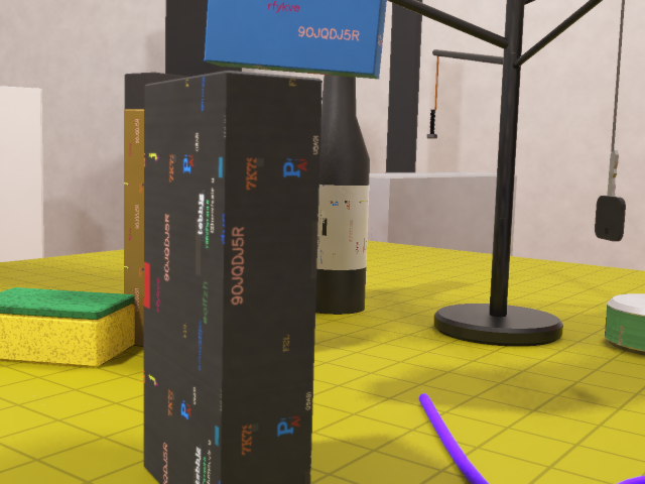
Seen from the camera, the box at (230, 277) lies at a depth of twenty-seven centimetres.
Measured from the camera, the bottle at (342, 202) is sixty-eight centimetres away.
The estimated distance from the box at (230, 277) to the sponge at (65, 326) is twenty-seven centimetres.
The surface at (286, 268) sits twenty-eight centimetres from the camera.
